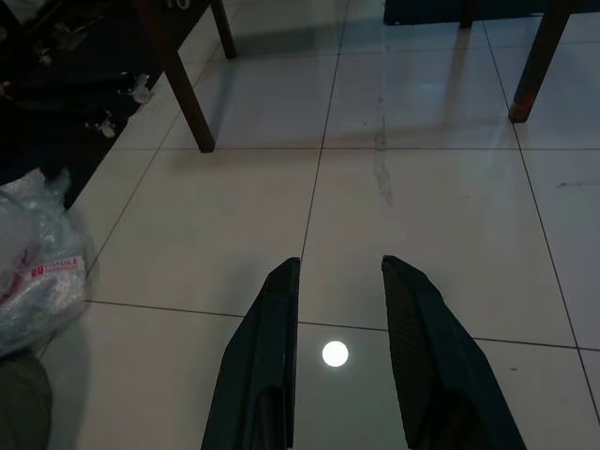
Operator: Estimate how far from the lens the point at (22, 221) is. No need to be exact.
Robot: 88 centimetres
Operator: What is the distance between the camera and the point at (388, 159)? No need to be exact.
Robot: 107 centimetres
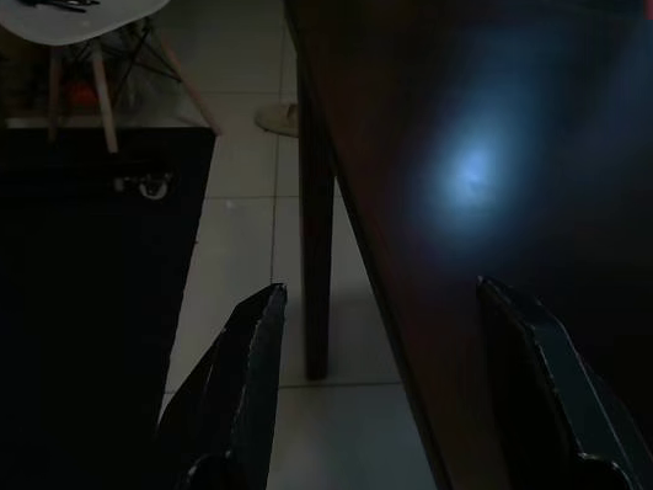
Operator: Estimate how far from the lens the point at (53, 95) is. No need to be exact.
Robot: 137 centimetres
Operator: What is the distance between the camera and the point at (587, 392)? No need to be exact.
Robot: 7 centimetres
